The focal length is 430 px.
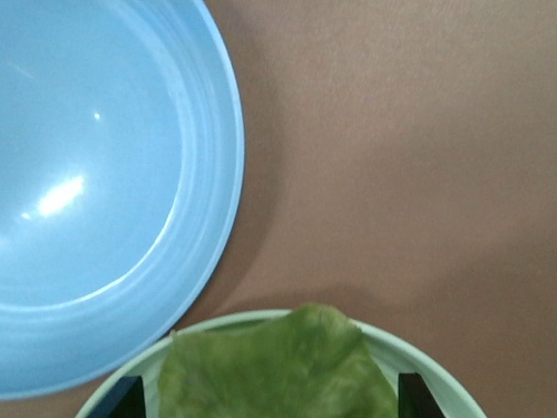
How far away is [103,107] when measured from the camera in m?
0.189

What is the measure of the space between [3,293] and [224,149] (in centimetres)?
11.9

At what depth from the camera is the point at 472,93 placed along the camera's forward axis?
18.3 cm

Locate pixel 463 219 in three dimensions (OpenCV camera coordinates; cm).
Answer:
(8.2, 0.4, 18.6)

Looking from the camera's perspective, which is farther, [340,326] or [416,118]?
[416,118]

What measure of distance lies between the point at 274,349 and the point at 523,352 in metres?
0.119

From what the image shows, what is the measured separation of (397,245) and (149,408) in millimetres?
130

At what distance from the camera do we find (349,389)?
0.155 m

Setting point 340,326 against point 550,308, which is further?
point 550,308

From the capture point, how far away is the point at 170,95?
7.28 inches

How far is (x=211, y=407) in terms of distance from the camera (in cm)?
15.8

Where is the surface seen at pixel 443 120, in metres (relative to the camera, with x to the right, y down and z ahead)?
(0.072, -0.038, 0.184)

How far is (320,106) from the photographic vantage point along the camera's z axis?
7.33 inches

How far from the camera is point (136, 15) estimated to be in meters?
0.181

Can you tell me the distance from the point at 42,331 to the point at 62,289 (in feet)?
0.065

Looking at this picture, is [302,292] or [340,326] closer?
[340,326]

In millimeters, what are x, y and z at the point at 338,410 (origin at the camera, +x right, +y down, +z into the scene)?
(22, 74, 153)

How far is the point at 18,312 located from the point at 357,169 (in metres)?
0.162

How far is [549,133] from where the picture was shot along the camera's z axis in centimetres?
18.2

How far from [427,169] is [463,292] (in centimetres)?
5.8

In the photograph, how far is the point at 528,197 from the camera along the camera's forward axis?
18.5 centimetres
